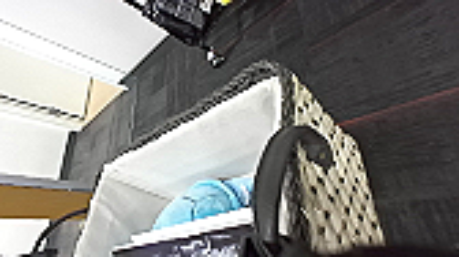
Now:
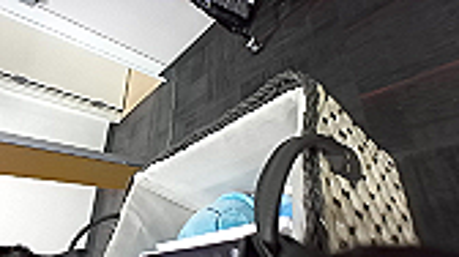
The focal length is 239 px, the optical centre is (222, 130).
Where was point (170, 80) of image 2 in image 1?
[132, 88]
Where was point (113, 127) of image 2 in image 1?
[73, 135]
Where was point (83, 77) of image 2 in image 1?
[36, 83]
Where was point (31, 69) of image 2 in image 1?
out of view
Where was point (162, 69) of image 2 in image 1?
[121, 78]
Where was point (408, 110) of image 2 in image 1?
[378, 150]
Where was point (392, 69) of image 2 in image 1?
[360, 98]
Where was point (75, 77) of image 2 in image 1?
[26, 83]
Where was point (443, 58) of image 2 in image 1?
[417, 91]
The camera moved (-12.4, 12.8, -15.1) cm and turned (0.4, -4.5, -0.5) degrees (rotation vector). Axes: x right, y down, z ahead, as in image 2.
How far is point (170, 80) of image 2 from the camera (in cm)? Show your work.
Same point in image 1: (132, 88)
Lens distortion: small
With the camera's turn undone = (132, 88) rotated by (-0.4, 4.5, 0.5) degrees = (153, 90)
Parallax in x = 153 - 170 = -17 px
Pixels from centre = 153 - 222 = -69 px
Depth = (focal length × move right - pixels from centre × move ahead) / parallax = (239 × (-12.4) - (-69) × (-15.1)) / (-17) = (-2963.6 - 1041.9) / (-17) = -4005.5 / (-17) = 235.6 cm
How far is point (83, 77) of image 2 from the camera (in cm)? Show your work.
Same point in image 1: (36, 83)
Lens distortion: small
With the camera's turn undone = (36, 83) rotated by (-0.4, 4.5, 0.5) degrees = (65, 86)
Parallax in x = 65 - 83 = -18 px
Pixels from centre = 65 - 222 = -157 px
Depth = (focal length × move right - pixels from centre × move ahead) / parallax = (239 × (-12.4) - (-157) × (-15.1)) / (-18) = (-2963.6 - 2370.7) / (-18) = -5334.3 / (-18) = 296.4 cm
